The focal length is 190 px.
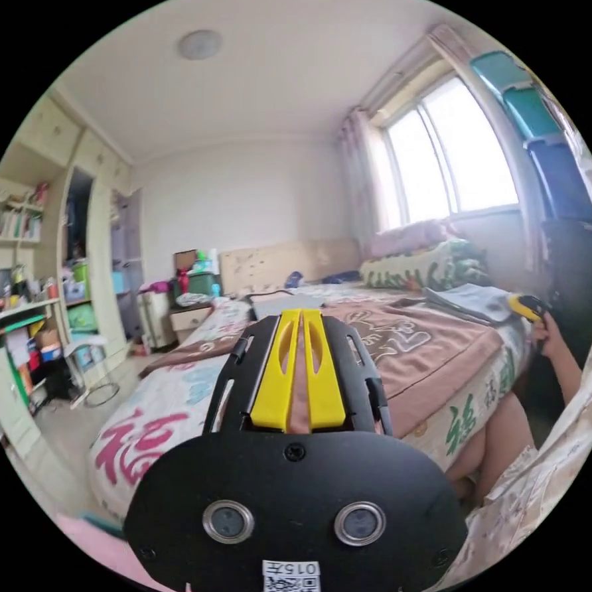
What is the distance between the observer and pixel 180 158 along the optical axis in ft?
8.846

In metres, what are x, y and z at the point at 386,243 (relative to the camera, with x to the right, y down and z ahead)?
(1.073, -0.631, 2.020)

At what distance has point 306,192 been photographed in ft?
10.561

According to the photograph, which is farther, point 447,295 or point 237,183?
point 237,183

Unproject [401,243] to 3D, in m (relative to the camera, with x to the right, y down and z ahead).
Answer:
(1.122, -0.571, 1.770)

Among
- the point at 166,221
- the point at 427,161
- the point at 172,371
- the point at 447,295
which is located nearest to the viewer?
the point at 172,371

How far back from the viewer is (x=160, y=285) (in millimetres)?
2444

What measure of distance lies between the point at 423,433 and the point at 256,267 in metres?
3.118

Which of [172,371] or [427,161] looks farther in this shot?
[427,161]

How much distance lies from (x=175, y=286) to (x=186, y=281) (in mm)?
217

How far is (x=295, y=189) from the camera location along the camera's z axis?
3178 mm

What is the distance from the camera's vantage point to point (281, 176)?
3.107 metres

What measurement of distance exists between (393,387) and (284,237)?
3.187m

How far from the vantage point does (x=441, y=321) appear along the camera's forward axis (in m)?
0.574

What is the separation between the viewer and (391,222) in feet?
8.296

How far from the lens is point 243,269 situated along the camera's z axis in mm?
3093

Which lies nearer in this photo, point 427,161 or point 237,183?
point 427,161

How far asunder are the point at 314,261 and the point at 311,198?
121.7cm

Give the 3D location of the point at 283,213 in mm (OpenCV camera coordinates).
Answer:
(-226, -1496, 3196)

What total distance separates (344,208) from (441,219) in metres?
2.307

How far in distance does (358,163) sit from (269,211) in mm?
1785

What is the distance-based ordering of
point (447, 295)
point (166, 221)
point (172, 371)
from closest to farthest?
1. point (172, 371)
2. point (447, 295)
3. point (166, 221)

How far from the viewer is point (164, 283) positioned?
2.533 meters
